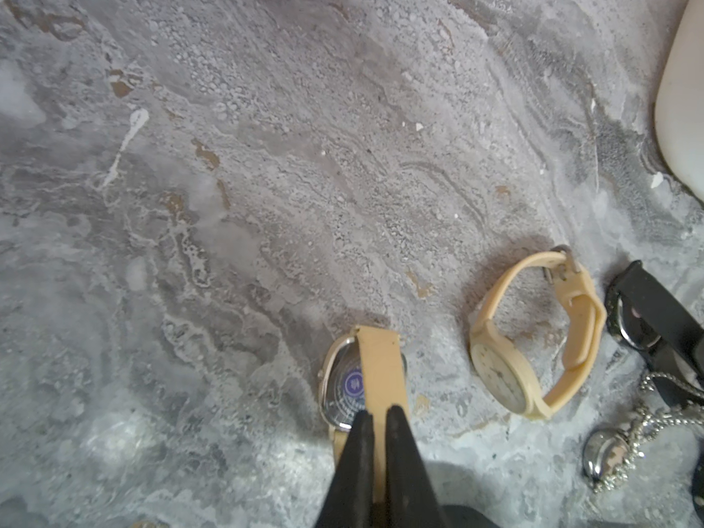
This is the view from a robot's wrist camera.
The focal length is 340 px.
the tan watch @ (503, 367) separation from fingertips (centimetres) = 6
